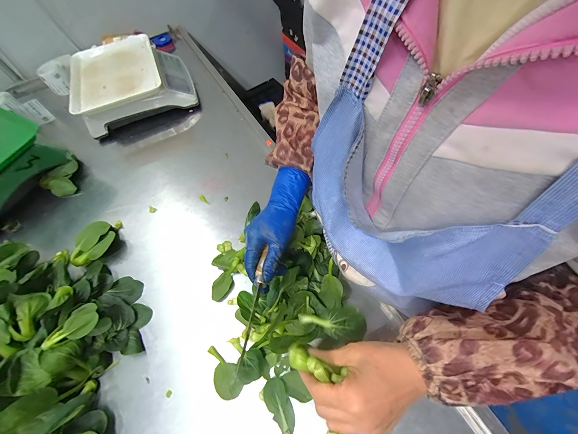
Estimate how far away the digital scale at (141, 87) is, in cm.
66.0
